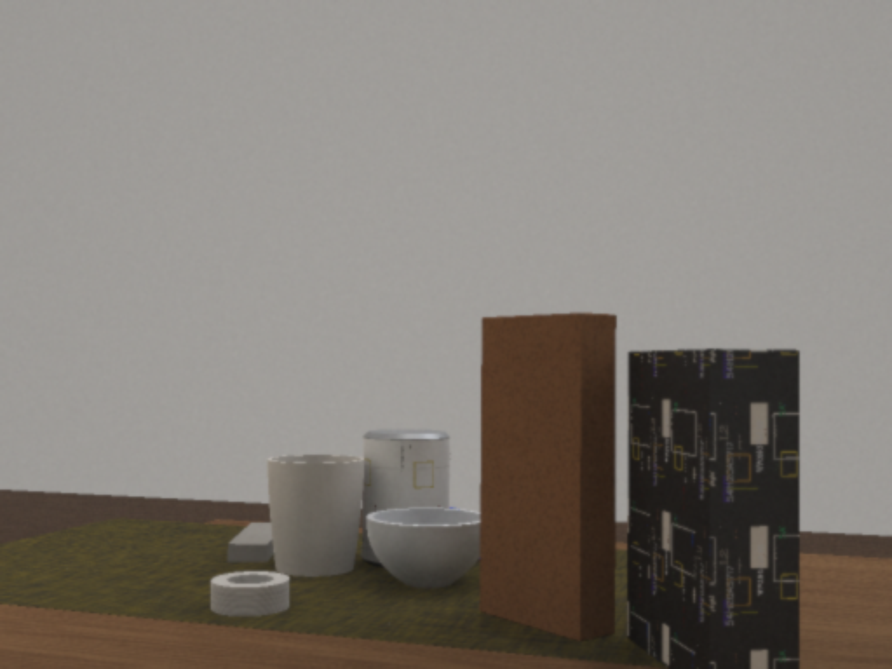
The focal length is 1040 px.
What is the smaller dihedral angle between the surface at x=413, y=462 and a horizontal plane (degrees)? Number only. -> 90
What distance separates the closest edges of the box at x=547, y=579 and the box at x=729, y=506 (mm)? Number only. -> 12
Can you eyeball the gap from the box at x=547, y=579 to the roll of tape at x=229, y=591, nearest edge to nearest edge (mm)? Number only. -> 131
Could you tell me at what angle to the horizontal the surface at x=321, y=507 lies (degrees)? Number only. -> 85
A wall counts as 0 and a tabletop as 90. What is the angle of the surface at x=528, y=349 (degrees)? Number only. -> 0
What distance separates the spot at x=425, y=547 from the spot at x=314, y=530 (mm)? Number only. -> 109
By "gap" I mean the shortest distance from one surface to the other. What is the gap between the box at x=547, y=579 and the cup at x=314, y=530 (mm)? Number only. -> 155
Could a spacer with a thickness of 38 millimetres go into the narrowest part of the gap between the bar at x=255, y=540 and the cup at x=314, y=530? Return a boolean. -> False
